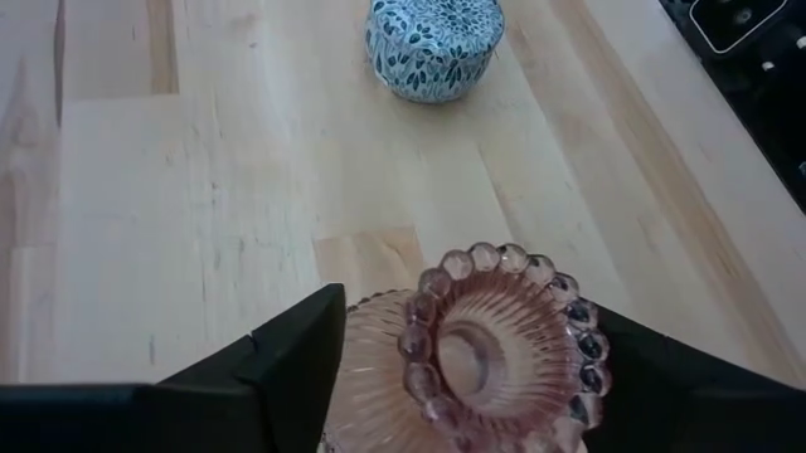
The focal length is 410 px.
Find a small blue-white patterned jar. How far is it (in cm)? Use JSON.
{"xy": [432, 38], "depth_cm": 16.9}
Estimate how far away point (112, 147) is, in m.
0.163
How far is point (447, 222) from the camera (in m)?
0.181
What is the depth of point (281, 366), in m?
0.066
